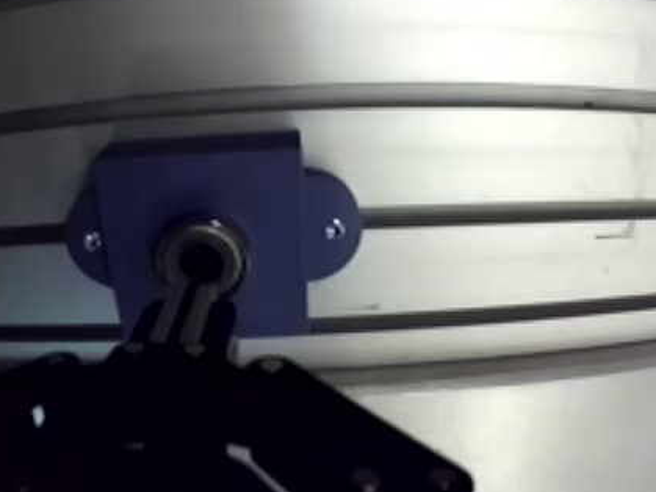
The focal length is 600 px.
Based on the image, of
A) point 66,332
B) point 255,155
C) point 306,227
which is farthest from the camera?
point 66,332

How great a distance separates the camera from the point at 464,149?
0.231 metres

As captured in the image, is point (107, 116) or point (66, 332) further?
point (66, 332)

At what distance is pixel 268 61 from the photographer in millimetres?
212

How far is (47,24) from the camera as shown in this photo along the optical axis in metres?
0.198

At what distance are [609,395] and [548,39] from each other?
0.596 feet

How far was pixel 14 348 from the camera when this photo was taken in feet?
0.844

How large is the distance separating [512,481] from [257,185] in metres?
0.220

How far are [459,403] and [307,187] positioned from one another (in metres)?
0.130

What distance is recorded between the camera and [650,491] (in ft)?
1.057

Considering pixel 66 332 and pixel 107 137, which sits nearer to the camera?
pixel 107 137

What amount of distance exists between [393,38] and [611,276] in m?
0.151

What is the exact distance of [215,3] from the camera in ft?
0.660

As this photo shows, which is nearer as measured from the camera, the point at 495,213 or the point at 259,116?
the point at 259,116

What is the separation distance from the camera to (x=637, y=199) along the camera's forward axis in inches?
9.65

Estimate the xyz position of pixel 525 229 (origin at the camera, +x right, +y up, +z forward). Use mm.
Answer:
(84, 7, 248)

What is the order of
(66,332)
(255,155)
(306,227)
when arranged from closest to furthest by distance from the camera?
1. (255,155)
2. (306,227)
3. (66,332)

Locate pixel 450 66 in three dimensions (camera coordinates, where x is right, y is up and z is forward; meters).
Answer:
(0.046, 0.067, 0.216)

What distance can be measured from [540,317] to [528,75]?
114mm

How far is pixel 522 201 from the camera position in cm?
24.5

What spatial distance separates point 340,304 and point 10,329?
0.518 feet

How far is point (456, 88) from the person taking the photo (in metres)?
0.224

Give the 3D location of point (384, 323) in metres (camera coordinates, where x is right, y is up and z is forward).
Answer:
(0.025, -0.035, 0.267)
